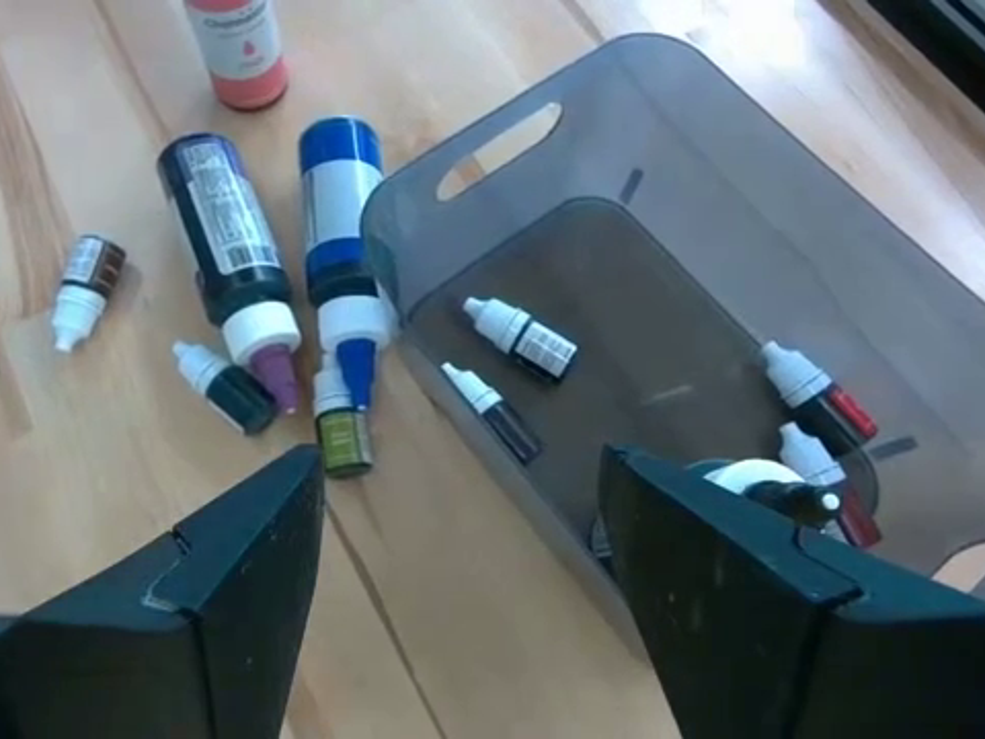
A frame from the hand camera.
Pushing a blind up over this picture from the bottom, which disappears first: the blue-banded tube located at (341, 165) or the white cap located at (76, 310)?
the white cap
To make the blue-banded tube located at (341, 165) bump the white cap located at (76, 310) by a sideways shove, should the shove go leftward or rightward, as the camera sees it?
leftward
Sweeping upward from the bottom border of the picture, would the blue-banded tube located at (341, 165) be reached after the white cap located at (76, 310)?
yes
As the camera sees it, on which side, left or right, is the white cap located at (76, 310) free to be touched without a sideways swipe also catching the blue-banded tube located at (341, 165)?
left
